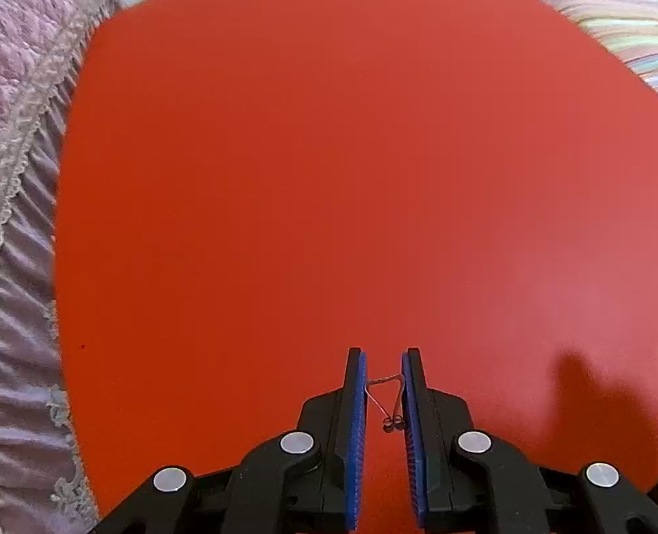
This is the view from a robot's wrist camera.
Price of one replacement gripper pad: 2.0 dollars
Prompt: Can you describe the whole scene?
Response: A black gripper with blue inner pads holds a small bent wire piece between its tips, above a smooth red-orange surface. Shiny mauve fabric with lacy trim runs along the left side, and a pastel striped fabric shows in the upper right corner.

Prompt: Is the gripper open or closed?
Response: Partly open, nearly closed

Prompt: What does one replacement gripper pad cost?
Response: 2.0 dollars

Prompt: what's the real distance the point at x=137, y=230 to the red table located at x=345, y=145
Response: around 15.5 centimeters

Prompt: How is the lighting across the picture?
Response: The scene is brightly lit, with a soft shadow at the lower right.

